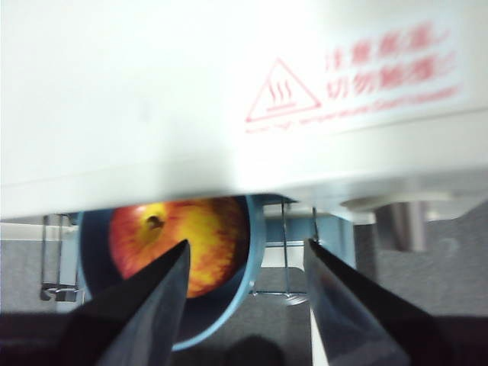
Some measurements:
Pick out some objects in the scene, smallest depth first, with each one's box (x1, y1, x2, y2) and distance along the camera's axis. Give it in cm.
1. white appliance: [2, 0, 488, 234], 7.8 cm
2. red yellow apple: [109, 197, 249, 297], 17.0 cm
3. blue bowl: [79, 196, 265, 351], 18.4 cm
4. metal wire rack: [250, 197, 319, 304], 28.6 cm

